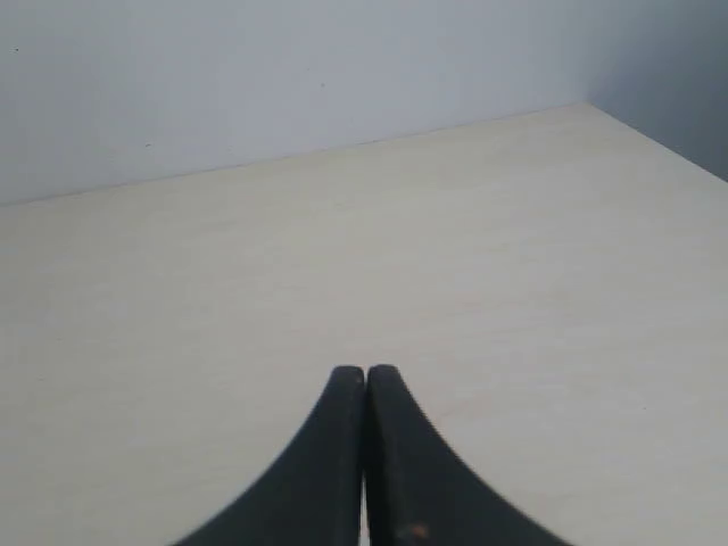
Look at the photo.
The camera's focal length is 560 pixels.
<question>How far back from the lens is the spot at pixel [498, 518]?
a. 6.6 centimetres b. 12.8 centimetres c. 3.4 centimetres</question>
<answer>a</answer>
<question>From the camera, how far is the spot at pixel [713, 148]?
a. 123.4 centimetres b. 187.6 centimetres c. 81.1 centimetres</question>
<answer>c</answer>
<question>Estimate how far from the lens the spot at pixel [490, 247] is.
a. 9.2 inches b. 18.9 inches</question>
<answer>b</answer>
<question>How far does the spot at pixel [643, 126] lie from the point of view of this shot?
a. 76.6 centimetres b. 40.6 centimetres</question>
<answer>a</answer>
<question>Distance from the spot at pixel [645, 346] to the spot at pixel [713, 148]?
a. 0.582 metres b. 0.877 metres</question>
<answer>a</answer>
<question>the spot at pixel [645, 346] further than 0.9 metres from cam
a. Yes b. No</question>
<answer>b</answer>
